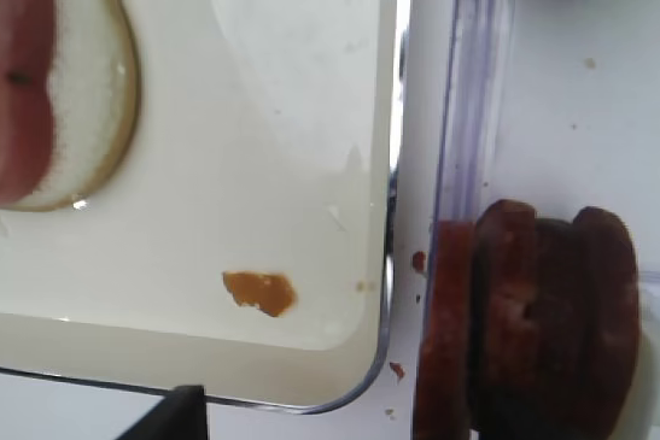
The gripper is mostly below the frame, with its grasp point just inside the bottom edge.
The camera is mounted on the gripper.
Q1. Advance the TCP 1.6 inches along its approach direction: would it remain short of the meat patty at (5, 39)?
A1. yes

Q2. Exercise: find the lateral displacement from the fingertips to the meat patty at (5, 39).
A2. left by 93 millimeters

